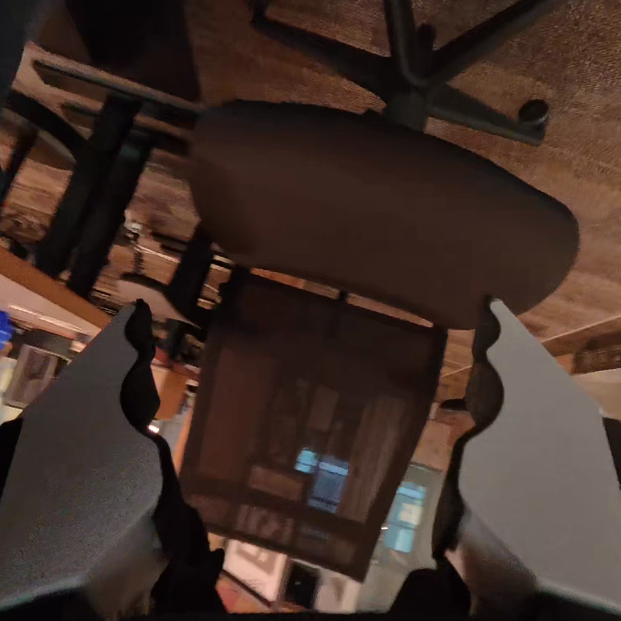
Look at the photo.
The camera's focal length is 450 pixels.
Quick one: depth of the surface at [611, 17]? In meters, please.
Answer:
Roughly 0.815 meters from the viewpoint.
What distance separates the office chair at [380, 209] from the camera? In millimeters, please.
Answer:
Its depth is about 523 millimeters.
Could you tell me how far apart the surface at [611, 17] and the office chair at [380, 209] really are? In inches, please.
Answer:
Just about 25.9 inches.
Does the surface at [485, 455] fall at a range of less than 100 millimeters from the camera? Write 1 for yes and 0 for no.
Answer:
1
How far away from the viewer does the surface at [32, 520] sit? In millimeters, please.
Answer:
The depth is 65 millimeters.
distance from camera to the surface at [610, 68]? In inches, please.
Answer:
Estimated at 35.4 inches.
